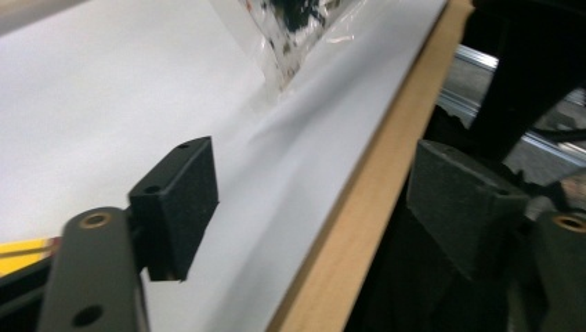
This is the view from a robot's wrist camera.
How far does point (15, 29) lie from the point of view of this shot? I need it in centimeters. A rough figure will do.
22 cm
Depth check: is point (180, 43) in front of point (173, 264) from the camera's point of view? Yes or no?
no
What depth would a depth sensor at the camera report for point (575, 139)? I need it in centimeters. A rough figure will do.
76 cm
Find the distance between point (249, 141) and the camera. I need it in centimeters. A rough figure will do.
19 cm
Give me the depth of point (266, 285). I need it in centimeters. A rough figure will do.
14 cm
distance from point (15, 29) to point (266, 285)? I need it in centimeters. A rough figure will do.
25 cm
